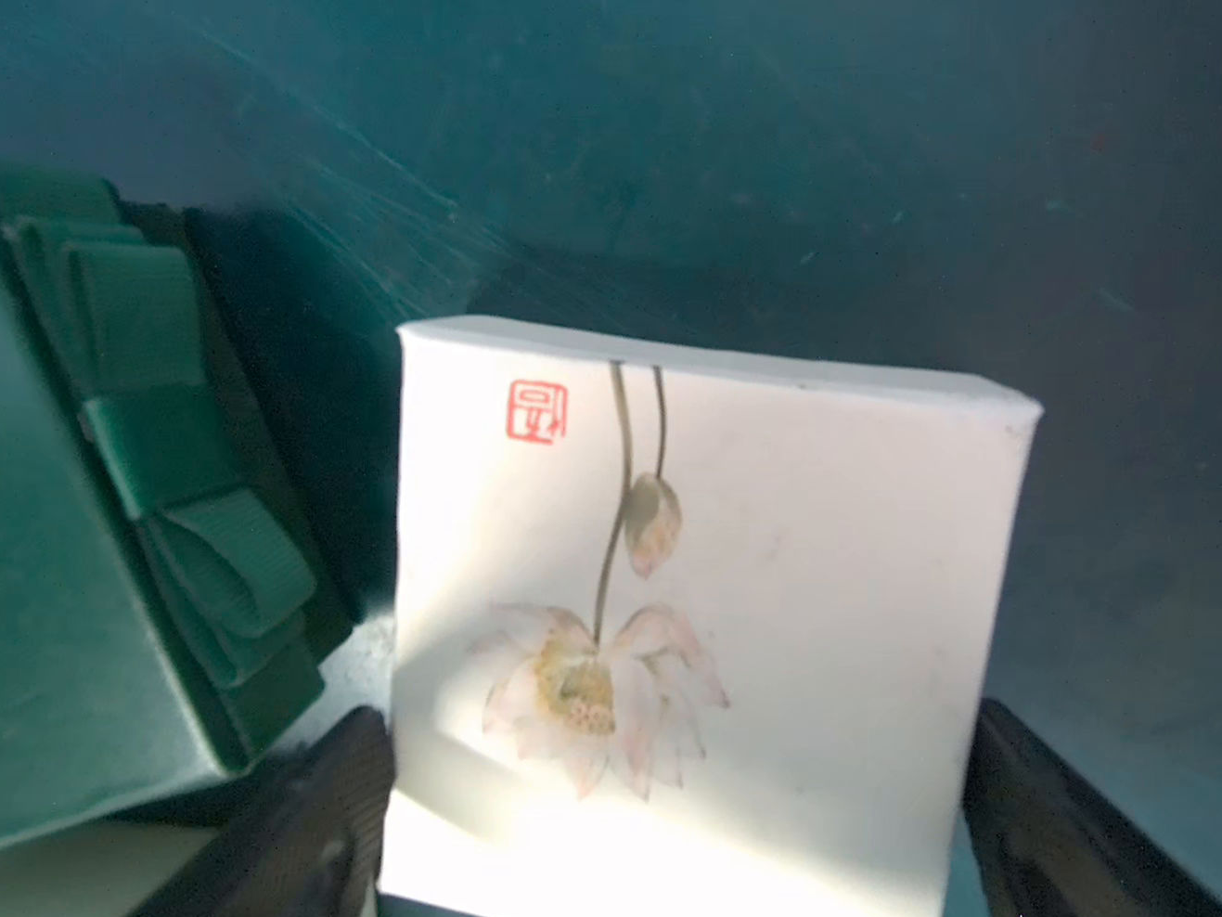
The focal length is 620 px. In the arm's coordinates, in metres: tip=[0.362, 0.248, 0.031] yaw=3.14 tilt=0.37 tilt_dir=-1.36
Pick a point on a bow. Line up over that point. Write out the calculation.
Bow: at (163, 446)
Spot straight below the gripper: (689, 767)
Error right in the image ≈ -0.072 m
Error up in the image ≈ 0.046 m
Image right, in the arm's axes = (cos(yaw), sin(yaw)) = (cos(3.14), sin(3.14)) = (-1.000, 0.002)
Image up, in the arm's axes = (-sin(yaw), cos(yaw)) = (-0.002, -1.000)
Move = error right * image right + error up * image up = -0.072 * (-1.000, 0.002) + 0.046 * (-0.002, -1.000) = (0.072, -0.046) m
Goal = tip + move = (0.362, 0.248) + (0.072, -0.046) = (0.434, 0.202) m
Length of the move = sqrt(0.072^2 + (-0.046)^2) = 0.085 m
Lined up before the move (within 0.02 m)? 0.085 >= 0.02, so no
